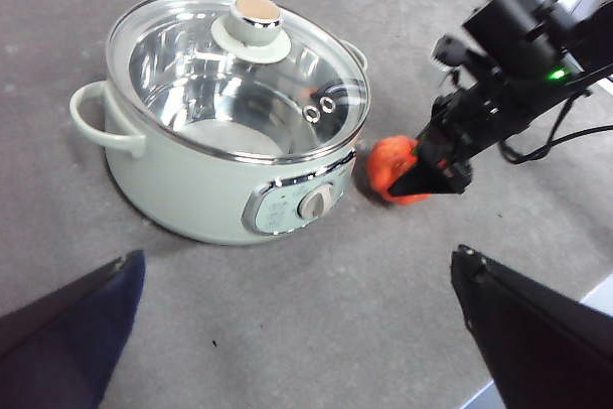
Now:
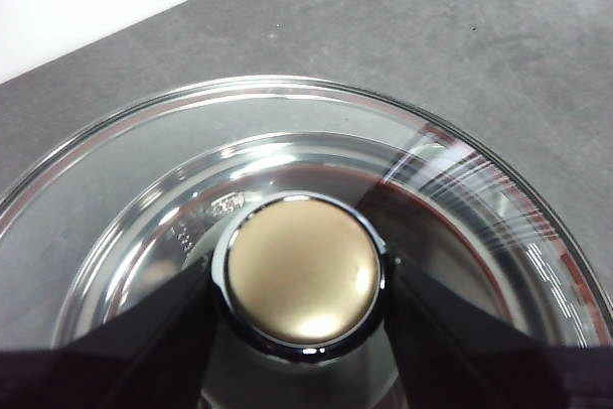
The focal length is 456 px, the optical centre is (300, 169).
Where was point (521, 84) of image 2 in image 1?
[415, 72]
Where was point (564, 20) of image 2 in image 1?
hidden
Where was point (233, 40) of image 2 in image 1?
out of view
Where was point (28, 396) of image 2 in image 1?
on the gripper
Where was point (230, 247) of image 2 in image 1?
moved
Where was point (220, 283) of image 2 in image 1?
moved
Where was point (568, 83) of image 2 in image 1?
[444, 80]
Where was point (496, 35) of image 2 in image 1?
[410, 43]
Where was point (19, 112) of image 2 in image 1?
out of view
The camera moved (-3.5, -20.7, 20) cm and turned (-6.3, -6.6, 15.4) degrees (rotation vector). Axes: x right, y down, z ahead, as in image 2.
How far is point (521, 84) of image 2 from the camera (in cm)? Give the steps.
In image 1: (415, 72)
Lens distortion: small
With the camera's turn undone = (415, 72) rotated by (6.3, 6.6, -15.4) degrees = (438, -22)
Disparity in y = -22 − 84 = -106 px
Pixels from centre = -22 − 169 = -191 px
Depth = (focal length × move down − pixels from centre × move ahead) ÷ disparity = (456 × (-20.7) − (-191) × 20) ÷ (-106) = (-9439.2 − (-3820)) ÷ (-106) = -5619.2 ÷ (-106) = 53.0 cm
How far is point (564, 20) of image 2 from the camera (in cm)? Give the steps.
In image 1: hidden, so can't triangulate
Estimated depth ≈ 59.5 cm
